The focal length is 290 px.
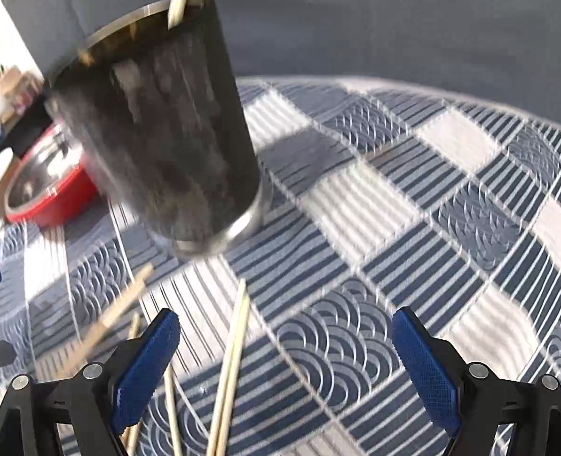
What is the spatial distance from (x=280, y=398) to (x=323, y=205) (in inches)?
5.71

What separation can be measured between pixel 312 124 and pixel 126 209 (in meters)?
0.205

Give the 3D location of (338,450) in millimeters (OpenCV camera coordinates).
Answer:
(35, 134, 134)

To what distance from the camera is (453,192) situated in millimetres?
218

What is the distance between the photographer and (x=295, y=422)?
0.148m

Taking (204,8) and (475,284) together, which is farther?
(475,284)

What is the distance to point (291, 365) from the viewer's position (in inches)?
6.61

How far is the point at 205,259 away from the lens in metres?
0.216

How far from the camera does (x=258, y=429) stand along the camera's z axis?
0.484 feet

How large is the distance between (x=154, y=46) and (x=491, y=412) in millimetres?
169

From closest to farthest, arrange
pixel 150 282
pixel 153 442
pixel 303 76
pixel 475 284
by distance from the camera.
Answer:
pixel 153 442 < pixel 475 284 < pixel 150 282 < pixel 303 76

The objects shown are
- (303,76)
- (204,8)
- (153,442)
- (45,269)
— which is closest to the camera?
(204,8)

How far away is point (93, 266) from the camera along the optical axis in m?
0.228

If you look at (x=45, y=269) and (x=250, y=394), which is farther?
(x=45, y=269)

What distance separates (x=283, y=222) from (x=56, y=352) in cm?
24.0

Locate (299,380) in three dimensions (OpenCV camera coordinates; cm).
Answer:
(1.2, 9.5, 16.2)

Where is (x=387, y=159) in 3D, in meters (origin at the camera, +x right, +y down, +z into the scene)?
(0.097, -0.062, 0.244)

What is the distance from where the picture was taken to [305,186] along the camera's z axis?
240 millimetres

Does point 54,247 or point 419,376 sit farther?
point 54,247

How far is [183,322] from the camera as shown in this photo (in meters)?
0.192

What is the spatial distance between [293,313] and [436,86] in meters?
0.304

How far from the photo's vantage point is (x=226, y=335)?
18.4 centimetres

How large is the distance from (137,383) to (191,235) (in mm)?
135
